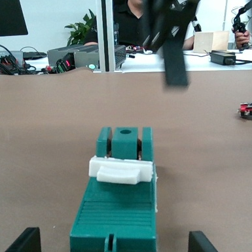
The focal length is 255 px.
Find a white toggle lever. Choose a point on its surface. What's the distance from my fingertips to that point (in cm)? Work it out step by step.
Where the fingertips would meet: at (116, 242), depth: about 16.4 cm
White toggle lever: at (120, 171), depth: about 15.6 cm
Forward = object depth - fingertip depth = 15.6 - 16.4 = -0.8 cm
Right of the fingertips: about 0.3 cm
Down from the fingertips: about -4.7 cm
Total distance = sqrt(forward^2 + right^2 + down^2) = sqrt((-0.8)^2 + 0.3^2 + (-4.7)^2) = 4.8 cm
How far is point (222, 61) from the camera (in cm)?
85.8
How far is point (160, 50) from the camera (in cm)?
23.3
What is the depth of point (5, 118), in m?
0.375
